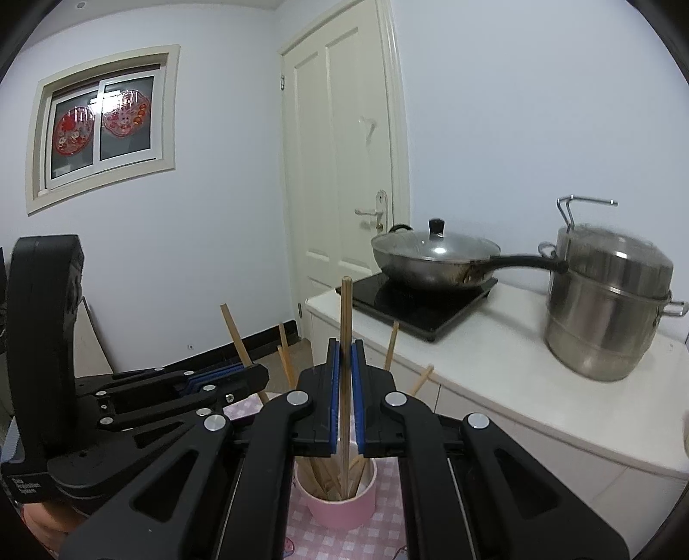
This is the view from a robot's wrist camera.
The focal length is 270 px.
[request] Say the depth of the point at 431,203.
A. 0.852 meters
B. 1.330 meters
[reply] A. 0.852 meters
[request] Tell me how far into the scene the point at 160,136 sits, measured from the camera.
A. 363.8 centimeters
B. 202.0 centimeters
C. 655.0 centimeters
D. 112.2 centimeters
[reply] D. 112.2 centimeters
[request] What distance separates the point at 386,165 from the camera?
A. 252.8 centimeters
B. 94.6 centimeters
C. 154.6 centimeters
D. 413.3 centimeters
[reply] B. 94.6 centimeters
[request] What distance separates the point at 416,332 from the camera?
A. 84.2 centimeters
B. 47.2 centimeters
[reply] B. 47.2 centimeters
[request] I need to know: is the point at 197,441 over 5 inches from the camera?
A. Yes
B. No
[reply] B. No
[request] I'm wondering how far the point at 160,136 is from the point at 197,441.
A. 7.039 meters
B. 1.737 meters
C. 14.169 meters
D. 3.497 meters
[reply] B. 1.737 meters
